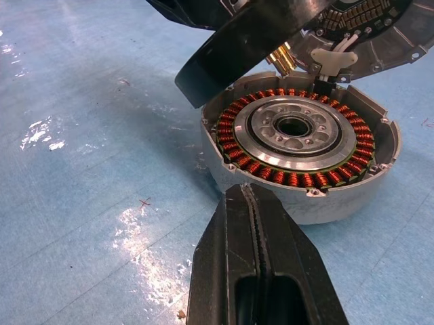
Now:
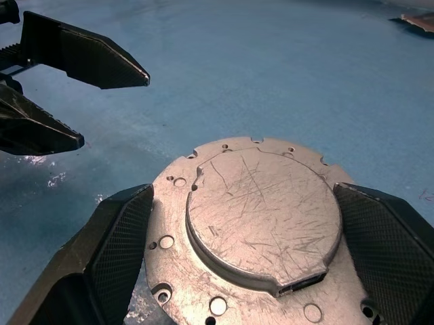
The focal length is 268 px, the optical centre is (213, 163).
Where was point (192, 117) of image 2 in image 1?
hidden
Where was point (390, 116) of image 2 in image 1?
hidden
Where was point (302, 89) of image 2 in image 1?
hidden
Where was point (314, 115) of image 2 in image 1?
hidden
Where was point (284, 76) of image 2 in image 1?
hidden
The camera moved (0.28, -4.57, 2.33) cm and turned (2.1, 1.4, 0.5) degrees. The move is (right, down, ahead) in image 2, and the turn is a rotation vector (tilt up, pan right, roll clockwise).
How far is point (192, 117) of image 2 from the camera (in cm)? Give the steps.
In image 1: hidden, so can't triangulate
Depth ≈ 26.5 cm
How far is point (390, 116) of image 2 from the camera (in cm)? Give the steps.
In image 1: hidden, so can't triangulate
Depth ≈ 25.2 cm
